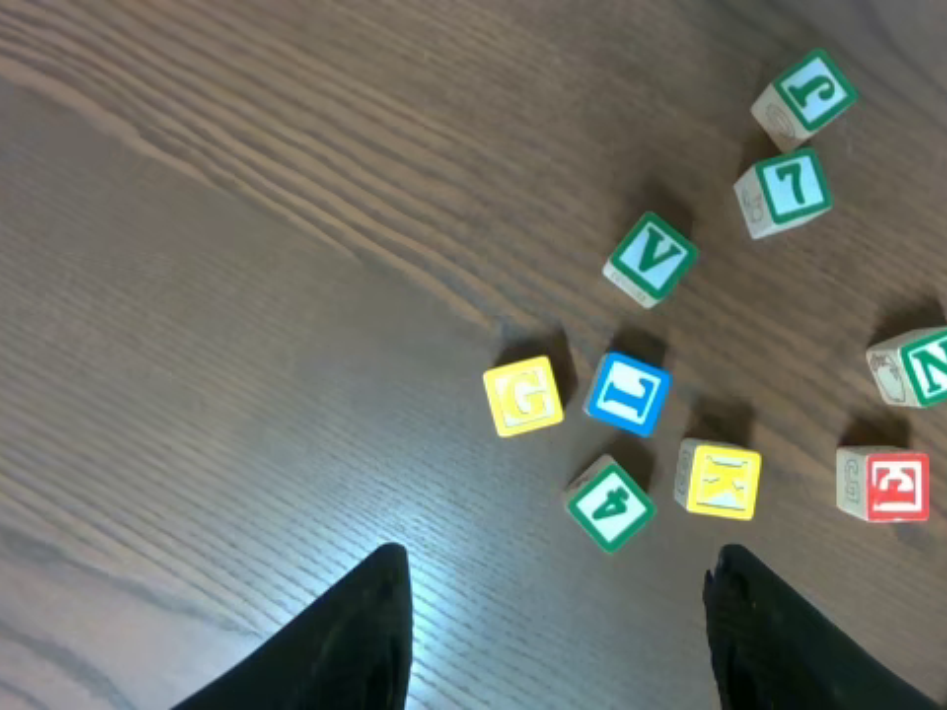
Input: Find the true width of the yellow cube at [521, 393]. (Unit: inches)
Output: 1.2
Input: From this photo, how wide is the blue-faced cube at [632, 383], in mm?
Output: 32
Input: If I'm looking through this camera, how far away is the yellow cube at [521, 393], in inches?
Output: 11.1
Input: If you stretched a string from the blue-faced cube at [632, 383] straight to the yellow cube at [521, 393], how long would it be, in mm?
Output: 49
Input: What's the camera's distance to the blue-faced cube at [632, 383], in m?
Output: 0.285
